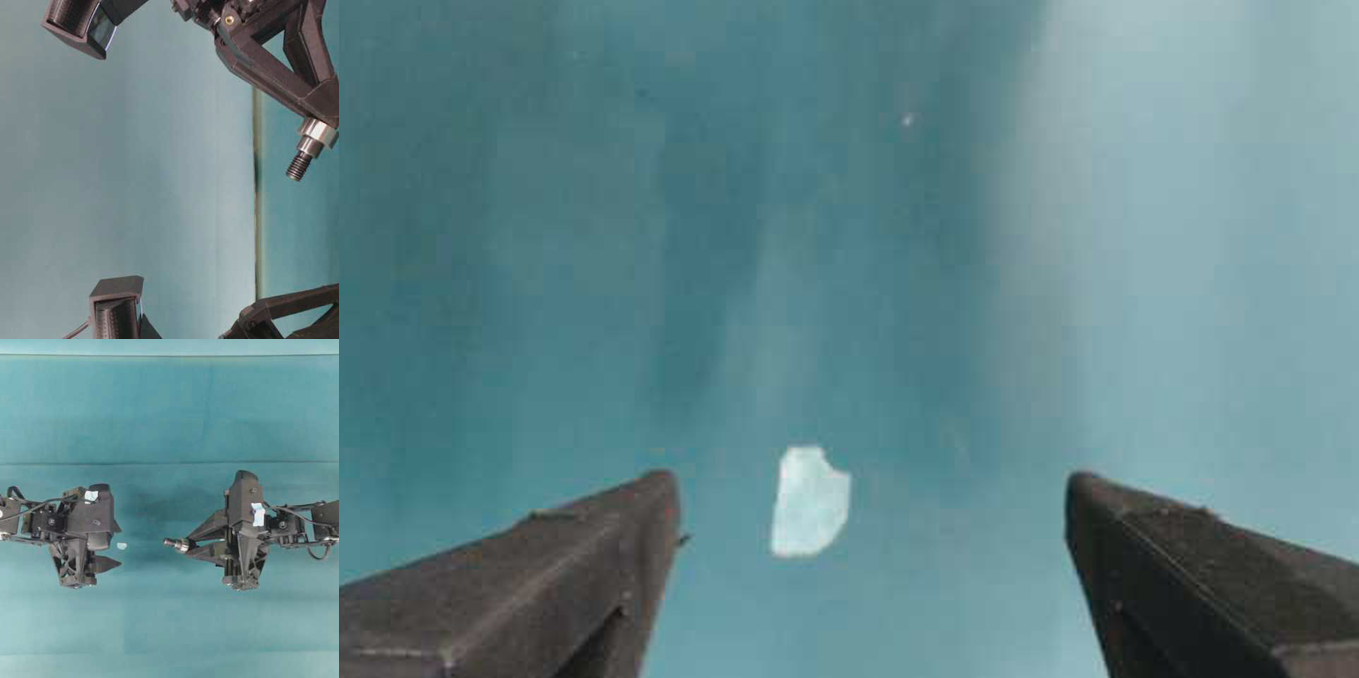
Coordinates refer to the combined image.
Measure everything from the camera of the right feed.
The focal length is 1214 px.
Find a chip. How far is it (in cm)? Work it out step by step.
Location: (810, 501)
Opposite edges: (806, 557), (818, 447)
Span in the image = √((818 − 806)² + (557 − 447)²) = 111 px
Real span ≈ 1.7 cm
Distance from the camera = focal length × real span / span in the image = 1214 × 1.7 / 111 = 18.6 cm
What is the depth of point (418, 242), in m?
0.184
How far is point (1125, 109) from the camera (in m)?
0.197
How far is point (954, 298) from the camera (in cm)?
19.2
